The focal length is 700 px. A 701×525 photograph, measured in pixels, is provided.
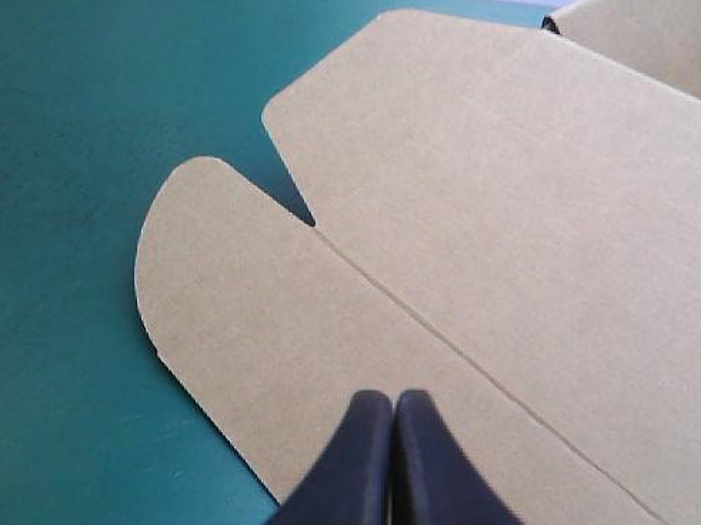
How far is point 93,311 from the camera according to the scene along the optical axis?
366mm

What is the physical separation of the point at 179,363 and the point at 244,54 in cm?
29.9

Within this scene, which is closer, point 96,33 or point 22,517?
point 22,517

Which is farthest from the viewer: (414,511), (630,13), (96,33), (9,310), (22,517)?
(96,33)

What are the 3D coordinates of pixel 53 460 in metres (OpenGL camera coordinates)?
(-0.124, -0.083, -0.305)

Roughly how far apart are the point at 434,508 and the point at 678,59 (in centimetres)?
48.3

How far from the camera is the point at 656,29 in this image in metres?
0.466

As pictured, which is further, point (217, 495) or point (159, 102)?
point (159, 102)

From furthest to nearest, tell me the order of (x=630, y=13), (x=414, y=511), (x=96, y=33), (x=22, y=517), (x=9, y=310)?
(x=96, y=33), (x=630, y=13), (x=9, y=310), (x=22, y=517), (x=414, y=511)

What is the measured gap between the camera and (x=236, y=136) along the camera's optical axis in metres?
0.481

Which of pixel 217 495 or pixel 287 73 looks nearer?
pixel 217 495

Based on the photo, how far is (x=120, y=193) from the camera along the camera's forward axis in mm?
433

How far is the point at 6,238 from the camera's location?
40.0cm

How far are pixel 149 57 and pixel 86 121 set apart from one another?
93 mm

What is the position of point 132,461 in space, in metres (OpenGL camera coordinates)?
(-0.092, -0.084, -0.305)

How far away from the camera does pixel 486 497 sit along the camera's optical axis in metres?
0.086

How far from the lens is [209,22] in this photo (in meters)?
0.592

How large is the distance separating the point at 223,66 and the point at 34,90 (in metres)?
0.132

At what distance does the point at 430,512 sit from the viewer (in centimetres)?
8.2

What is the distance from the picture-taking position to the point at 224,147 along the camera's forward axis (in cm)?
47.2

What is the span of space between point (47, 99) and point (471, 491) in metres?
0.489

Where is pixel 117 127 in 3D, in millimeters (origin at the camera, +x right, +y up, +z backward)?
(-154, 90, -479)

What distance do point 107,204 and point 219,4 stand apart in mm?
269
